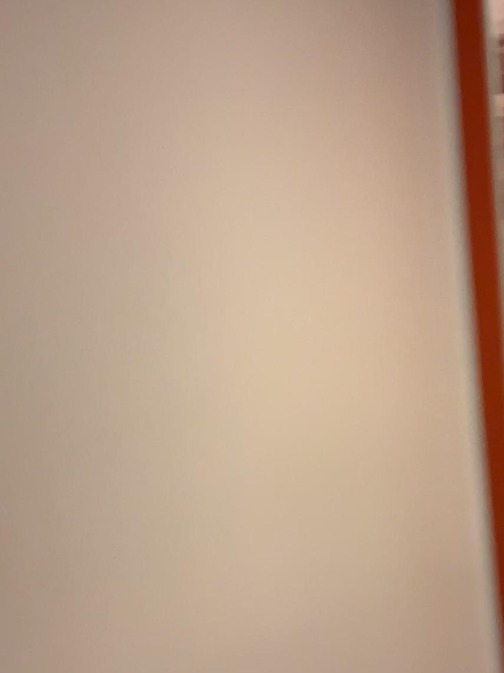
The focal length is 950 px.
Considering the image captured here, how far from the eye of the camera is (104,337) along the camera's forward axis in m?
1.46

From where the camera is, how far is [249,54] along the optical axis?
1.57 meters

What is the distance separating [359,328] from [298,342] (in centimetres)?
14

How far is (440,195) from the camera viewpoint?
1.80m

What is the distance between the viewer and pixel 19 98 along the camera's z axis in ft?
4.50

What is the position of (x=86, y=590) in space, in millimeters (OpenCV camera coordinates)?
(-252, 386, 1454)

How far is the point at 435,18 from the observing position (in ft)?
5.79

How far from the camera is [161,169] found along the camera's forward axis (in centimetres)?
149

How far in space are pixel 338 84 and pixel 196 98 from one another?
0.93 feet

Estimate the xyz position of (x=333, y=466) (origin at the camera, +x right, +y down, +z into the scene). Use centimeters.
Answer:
(15, 23, 169)

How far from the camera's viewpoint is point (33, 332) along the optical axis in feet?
4.59

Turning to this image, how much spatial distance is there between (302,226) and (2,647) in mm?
820

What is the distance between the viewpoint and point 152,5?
4.82 feet

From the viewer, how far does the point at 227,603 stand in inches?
62.6

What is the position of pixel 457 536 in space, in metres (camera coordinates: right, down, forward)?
(0.41, 0.40, 1.86)

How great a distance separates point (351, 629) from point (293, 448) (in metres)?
0.37
